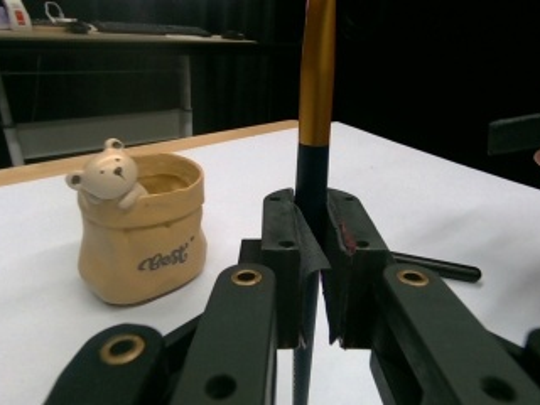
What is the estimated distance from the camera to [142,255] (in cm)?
21.9

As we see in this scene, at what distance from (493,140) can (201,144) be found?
1.327ft

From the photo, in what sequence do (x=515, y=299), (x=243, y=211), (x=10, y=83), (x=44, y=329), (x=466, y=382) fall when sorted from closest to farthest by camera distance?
(x=466, y=382) < (x=44, y=329) < (x=515, y=299) < (x=243, y=211) < (x=10, y=83)

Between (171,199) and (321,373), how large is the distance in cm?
13.1

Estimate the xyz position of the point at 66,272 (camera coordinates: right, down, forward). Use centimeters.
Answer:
(-14.5, 5.0, 26.0)

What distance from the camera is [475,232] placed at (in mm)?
353

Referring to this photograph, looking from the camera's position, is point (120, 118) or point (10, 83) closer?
point (10, 83)

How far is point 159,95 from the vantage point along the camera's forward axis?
5.742 feet

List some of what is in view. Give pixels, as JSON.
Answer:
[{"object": "pencil", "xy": [316, 76]}]

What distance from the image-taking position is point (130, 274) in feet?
0.723

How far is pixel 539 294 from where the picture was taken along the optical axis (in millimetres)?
277

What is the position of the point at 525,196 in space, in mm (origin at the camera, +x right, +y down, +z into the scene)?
(308, -7, 437)

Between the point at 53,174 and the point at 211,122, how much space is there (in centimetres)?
175.8

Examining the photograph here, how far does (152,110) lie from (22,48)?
84.4 centimetres

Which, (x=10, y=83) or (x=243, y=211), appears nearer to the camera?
(x=243, y=211)

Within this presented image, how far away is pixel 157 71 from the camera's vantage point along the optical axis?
170.2 cm

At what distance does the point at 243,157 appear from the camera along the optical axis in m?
0.483

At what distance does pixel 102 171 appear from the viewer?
0.187 meters
